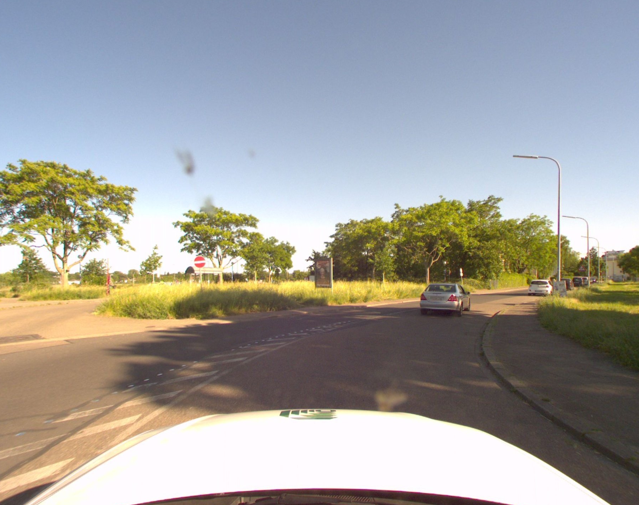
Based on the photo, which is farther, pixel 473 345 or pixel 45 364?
pixel 473 345

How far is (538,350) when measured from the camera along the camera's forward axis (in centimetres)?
726

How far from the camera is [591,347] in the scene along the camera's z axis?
291 inches

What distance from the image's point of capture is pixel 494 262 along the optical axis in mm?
50368

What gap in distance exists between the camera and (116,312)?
1652 centimetres

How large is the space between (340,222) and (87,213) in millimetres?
37277

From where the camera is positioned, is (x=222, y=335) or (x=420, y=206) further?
(x=420, y=206)

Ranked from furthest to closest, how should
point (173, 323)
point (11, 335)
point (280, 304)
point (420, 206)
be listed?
point (420, 206), point (280, 304), point (173, 323), point (11, 335)

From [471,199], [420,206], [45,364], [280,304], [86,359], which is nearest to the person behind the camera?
[45,364]

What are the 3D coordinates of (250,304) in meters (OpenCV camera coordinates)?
(-3.43, 2.55, 16.66)

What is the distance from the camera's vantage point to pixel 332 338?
9.08 meters

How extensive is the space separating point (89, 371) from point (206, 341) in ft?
10.2

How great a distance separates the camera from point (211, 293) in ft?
56.4

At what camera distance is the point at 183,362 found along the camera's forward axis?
6.24 meters

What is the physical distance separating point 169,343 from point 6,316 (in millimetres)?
13652

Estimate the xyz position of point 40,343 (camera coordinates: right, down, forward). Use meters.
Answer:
(-7.22, 2.31, 8.40)

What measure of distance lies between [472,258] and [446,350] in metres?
47.0

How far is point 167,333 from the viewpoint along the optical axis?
10097 mm

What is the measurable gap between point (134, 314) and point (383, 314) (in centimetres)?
1156

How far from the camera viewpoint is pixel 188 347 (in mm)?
7578

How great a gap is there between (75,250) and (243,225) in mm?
19943

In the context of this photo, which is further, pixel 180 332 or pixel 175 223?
pixel 175 223

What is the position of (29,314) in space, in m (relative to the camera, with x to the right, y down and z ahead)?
(-15.22, 3.20, 17.15)
